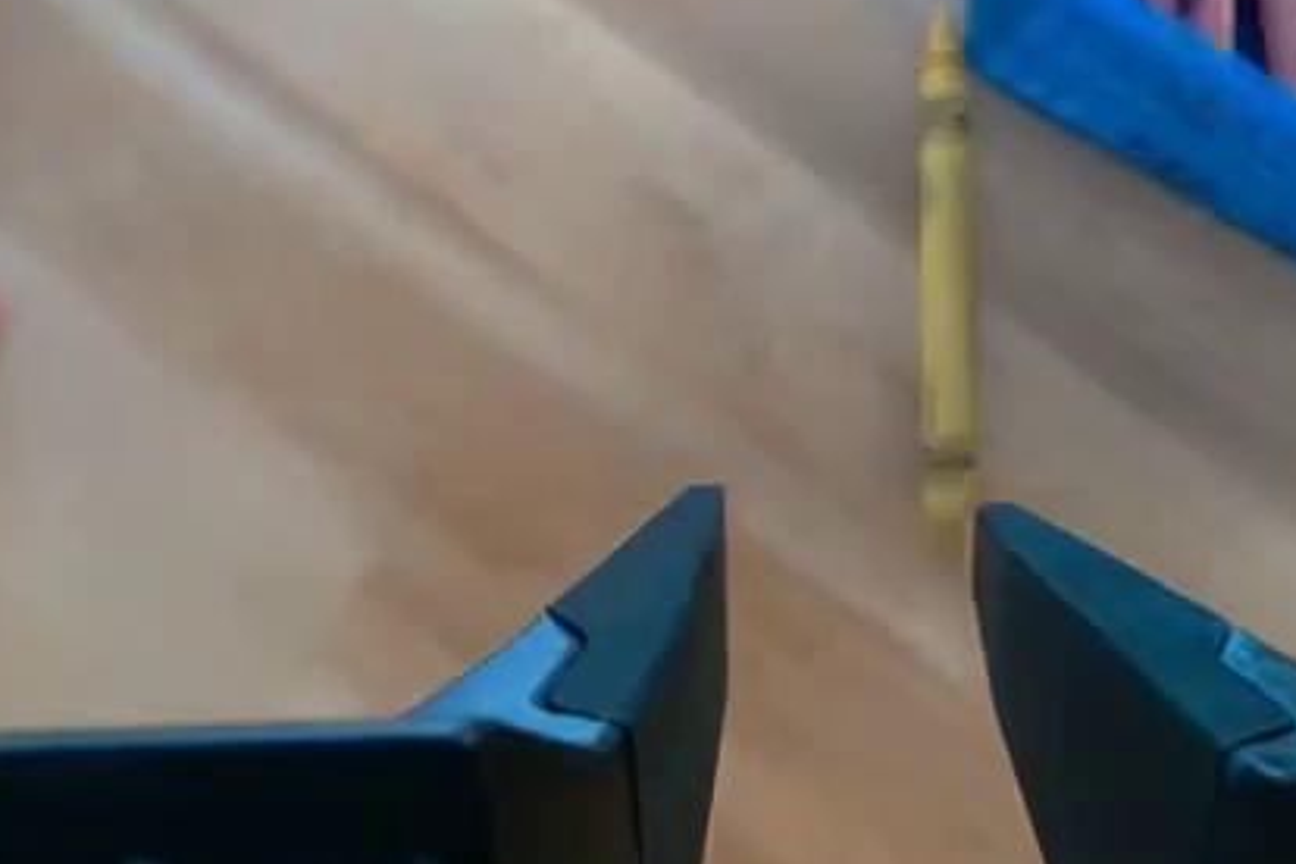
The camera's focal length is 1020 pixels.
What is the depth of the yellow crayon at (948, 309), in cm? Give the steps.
Real size ≈ 9.3 cm
Endpoints: (948, 10), (948, 521)
Size in the image = 521 - 10 = 511 px
Distance from the camera = focal length × real size / size in the image = 1020 × 9.3 / 511 = 18.6 cm
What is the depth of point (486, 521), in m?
0.172
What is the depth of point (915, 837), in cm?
17.5
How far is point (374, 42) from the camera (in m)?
0.177
